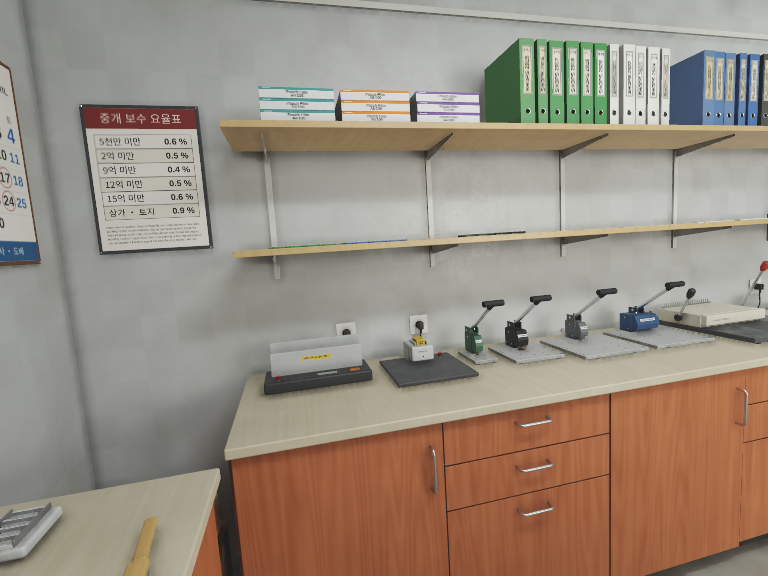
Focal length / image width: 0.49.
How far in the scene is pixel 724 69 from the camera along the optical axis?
164.7 centimetres

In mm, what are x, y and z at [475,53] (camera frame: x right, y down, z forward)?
(396, -1014, 1689)

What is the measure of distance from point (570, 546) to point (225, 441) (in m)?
1.321

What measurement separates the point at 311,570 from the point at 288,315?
2.853 feet

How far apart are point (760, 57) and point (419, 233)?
1.665 metres

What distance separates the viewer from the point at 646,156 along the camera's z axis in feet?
6.382

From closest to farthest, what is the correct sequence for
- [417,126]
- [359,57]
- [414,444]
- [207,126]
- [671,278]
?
[414,444], [417,126], [207,126], [359,57], [671,278]

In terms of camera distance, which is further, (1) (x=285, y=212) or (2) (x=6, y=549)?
(1) (x=285, y=212)

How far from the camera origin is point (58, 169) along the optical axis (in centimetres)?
137.1

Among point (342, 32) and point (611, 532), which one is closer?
point (611, 532)

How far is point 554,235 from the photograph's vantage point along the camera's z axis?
1.498 metres

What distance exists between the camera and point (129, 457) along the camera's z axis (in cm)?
151.1

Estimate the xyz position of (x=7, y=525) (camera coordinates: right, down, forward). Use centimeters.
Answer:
(-68.8, 43.4, 71.4)

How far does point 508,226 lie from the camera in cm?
180.2

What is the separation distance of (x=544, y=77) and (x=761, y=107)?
3.558 ft

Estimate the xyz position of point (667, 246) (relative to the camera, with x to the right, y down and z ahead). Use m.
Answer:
(1.471, -0.215, 2.027)

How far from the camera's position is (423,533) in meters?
1.164

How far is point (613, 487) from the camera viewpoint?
1319 mm

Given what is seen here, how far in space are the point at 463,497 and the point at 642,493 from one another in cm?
67.7

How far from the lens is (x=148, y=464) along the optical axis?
152.9cm

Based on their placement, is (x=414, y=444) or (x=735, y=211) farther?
(x=735, y=211)

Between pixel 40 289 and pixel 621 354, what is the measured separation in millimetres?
2083

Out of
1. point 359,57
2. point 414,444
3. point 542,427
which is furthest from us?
point 359,57
